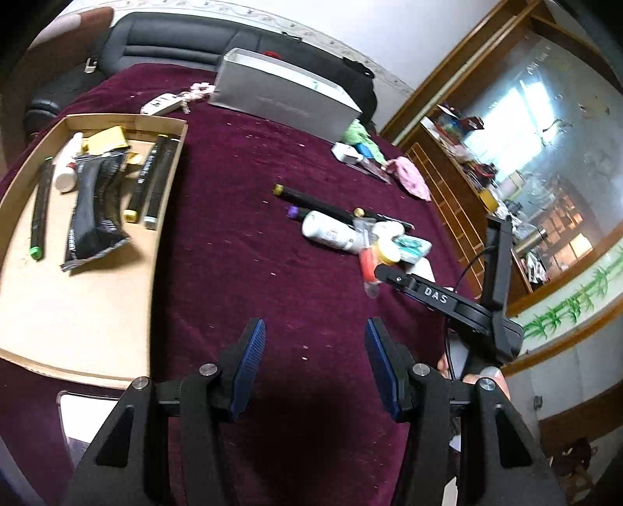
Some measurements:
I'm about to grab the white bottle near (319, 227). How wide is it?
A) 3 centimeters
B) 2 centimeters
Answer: A
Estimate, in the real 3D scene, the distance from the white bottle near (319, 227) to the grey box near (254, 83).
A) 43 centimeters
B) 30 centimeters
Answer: B
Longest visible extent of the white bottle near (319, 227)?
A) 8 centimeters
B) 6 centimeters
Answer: A
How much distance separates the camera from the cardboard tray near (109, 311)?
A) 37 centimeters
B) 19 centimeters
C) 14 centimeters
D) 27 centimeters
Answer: C
